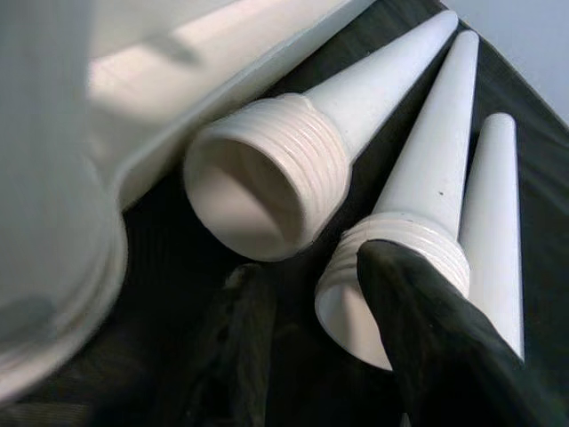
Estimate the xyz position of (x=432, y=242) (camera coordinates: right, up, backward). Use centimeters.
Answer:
(4.8, -1.1, -11.7)

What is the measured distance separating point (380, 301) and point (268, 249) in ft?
0.127

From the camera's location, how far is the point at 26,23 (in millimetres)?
76

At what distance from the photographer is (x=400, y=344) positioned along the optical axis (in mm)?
73

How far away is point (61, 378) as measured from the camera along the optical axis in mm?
83

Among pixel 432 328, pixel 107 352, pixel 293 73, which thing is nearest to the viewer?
pixel 432 328

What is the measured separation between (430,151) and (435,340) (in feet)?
0.451

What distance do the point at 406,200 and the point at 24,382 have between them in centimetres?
13.1

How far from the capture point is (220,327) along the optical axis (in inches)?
2.68

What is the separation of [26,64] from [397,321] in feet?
0.305

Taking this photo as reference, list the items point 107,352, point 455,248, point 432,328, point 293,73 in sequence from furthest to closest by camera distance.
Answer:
point 293,73, point 455,248, point 107,352, point 432,328

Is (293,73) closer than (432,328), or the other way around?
(432,328)

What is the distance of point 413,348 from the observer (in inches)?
2.65

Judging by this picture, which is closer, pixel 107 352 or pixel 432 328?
pixel 432 328

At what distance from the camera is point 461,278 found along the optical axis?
0.113m

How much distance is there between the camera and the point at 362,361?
4.79 inches

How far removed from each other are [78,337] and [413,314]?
0.246 ft

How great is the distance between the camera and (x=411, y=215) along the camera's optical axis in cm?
13.2

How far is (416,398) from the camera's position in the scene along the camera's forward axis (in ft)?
0.220

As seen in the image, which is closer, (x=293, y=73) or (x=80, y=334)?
(x=80, y=334)

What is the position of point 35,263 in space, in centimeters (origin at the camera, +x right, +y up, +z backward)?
(-4.9, -1.1, -7.1)

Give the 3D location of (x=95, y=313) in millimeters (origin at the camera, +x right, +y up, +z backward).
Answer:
(-45, -25, -86)

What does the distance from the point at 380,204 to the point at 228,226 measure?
68 mm
